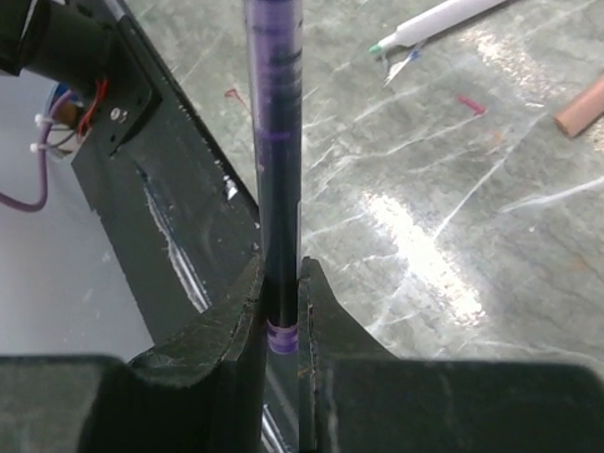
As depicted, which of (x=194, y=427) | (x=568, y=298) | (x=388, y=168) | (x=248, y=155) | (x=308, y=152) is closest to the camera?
(x=194, y=427)

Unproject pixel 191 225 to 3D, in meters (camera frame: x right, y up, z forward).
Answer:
(-0.077, 0.001, 0.342)

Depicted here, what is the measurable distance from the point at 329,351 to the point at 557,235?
17.0 centimetres

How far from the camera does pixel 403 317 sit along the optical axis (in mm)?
248

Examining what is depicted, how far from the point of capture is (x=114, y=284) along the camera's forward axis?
1.252 feet

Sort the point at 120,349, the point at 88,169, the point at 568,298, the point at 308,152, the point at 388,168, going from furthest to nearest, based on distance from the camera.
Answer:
the point at 88,169 → the point at 120,349 → the point at 308,152 → the point at 388,168 → the point at 568,298

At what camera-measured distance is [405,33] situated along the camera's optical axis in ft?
0.85

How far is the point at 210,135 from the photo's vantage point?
1.148 feet

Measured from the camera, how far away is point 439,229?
243 millimetres

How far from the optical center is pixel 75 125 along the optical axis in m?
0.45

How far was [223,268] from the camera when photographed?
32.0 centimetres

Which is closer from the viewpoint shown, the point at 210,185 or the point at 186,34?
the point at 210,185

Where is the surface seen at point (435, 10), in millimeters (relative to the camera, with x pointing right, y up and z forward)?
(69, 112, 250)

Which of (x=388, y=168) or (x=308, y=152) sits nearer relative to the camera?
(x=388, y=168)

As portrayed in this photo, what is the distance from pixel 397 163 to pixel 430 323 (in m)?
0.09

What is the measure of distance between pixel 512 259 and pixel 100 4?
43.0cm

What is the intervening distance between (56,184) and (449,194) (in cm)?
37.1

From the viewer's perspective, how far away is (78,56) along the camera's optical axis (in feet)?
1.31

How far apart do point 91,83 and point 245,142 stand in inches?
7.30

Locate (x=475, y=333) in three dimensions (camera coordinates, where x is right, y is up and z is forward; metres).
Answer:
(0.080, -0.049, 0.227)

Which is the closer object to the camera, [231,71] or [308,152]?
[308,152]

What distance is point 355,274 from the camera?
10.49 inches

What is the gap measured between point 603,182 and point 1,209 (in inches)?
21.37
